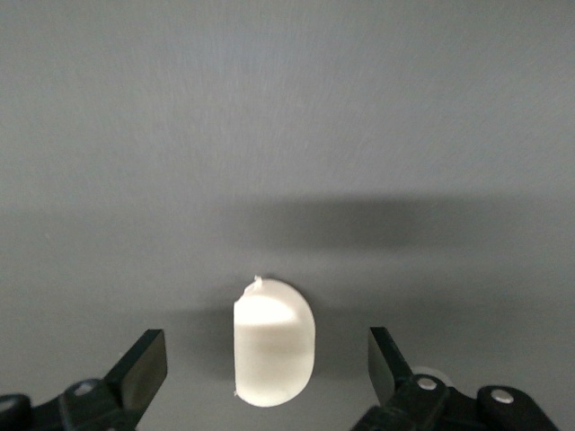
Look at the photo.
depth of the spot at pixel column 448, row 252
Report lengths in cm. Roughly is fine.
roughly 19 centimetres

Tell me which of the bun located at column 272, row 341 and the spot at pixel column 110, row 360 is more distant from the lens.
the spot at pixel column 110, row 360

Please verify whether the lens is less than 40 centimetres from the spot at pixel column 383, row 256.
yes

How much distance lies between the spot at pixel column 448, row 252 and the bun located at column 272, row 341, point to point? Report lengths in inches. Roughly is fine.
roughly 4 inches

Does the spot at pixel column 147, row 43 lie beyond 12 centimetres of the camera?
yes

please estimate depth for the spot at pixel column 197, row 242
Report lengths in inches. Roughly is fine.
roughly 8 inches

